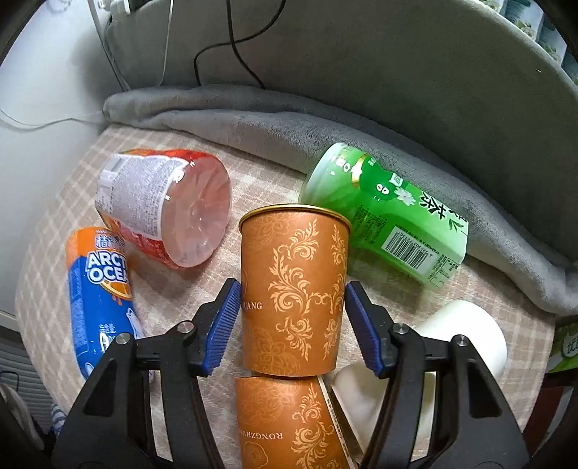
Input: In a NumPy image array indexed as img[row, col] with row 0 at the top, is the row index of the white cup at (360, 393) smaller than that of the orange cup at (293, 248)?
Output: no
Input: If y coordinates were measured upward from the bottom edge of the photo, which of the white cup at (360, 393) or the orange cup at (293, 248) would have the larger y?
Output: the orange cup
